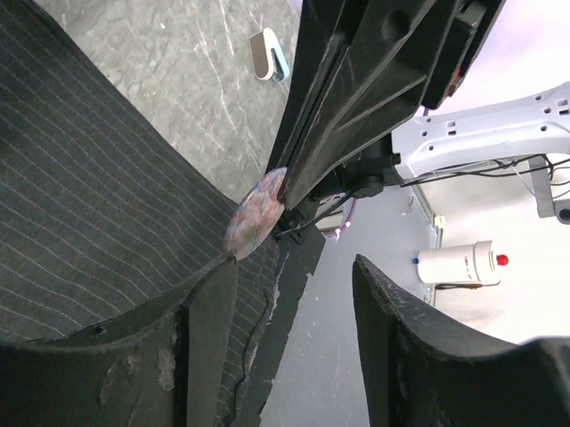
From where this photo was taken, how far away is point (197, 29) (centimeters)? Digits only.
44.4
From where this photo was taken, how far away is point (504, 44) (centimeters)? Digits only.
60.3
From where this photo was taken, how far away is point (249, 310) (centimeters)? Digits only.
39.7
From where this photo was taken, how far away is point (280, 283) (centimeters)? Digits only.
47.5
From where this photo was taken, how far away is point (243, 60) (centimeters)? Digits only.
49.8
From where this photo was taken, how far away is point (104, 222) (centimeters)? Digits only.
32.3
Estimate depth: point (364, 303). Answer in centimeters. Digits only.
11.4
